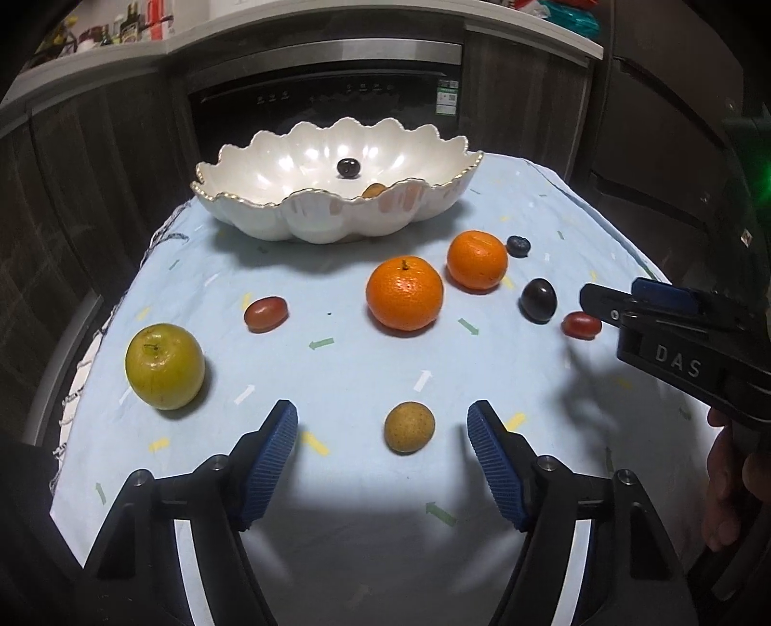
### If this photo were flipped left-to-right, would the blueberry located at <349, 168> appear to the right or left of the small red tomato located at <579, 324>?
Right.

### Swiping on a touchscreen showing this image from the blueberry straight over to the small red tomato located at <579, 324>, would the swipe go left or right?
Right.

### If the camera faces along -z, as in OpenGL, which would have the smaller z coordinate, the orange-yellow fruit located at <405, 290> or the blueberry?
The blueberry.

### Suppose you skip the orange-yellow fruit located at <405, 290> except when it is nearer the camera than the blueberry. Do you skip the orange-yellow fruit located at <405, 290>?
No.

